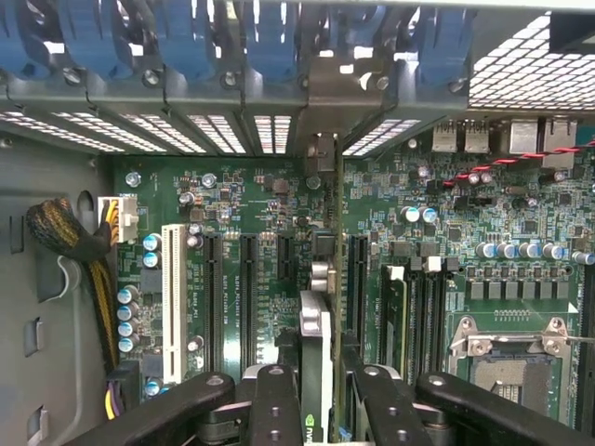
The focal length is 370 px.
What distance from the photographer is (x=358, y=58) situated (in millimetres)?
95

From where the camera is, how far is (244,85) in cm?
9.7

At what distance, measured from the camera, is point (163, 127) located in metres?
0.13

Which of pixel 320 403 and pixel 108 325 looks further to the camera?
pixel 108 325

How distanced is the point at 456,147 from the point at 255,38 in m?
0.15

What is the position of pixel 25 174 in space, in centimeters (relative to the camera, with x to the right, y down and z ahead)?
(-10.6, -2.1, 14.1)

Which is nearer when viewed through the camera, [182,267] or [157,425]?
[157,425]

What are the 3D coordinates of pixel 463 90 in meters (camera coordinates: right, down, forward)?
(0.046, -0.038, 0.100)

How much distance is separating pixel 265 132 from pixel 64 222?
0.08 meters

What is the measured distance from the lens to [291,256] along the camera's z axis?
20.6 centimetres

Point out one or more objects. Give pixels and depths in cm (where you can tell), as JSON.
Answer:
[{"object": "gpu", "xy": [314, 326]}, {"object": "green motherboard", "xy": [251, 196], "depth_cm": 20.7}]

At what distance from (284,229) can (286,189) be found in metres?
0.02

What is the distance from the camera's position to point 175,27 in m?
0.08

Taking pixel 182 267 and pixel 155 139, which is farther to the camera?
pixel 182 267

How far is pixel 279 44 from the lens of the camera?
83 millimetres

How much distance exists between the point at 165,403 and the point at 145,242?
0.12 meters

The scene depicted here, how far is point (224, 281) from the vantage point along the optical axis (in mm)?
208

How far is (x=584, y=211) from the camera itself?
0.22m
